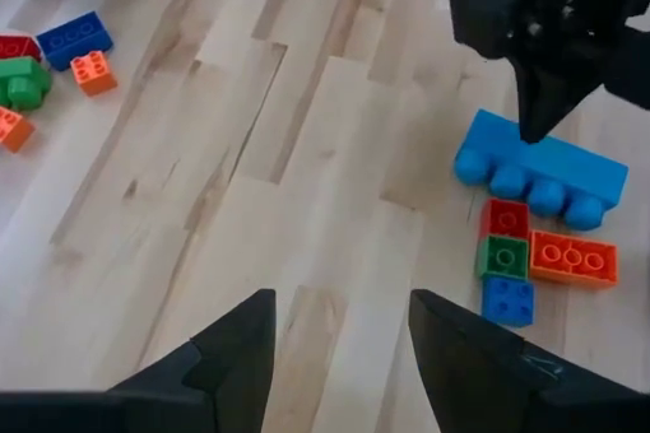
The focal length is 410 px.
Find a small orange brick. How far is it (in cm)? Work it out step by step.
Pixel: (94, 78)
Edges: (85, 56), (101, 92)
Span in the image = √((101 − 85)² + (92 − 56)²) = 39 px
Actual span ≈ 3.7 cm
Depth = focal length × actual span ÷ span in the image = 410 × 3.7 ÷ 39 = 38.9 cm
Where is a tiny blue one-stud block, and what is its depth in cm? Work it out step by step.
Pixel: (509, 293)
Edges: (482, 297), (532, 306)
Span in the image = √((532 − 482)² + (306 − 297)²) = 51 px
Actual span ≈ 3.6 cm
Depth = focal length × actual span ÷ span in the image = 410 × 3.6 ÷ 51 = 28.9 cm
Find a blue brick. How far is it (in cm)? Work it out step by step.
Pixel: (80, 37)
Edges: (45, 55), (103, 28)
Span in the image = √((103 − 45)² + (55 − 28)²) = 64 px
Actual span ≈ 6.2 cm
Depth = focal length × actual span ÷ span in the image = 410 × 6.2 ÷ 64 = 39.7 cm
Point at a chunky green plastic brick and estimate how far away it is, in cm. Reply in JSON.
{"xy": [10, 82], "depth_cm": 38.4}
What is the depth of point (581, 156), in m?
0.33
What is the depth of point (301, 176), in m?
0.37
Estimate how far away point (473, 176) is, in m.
0.35
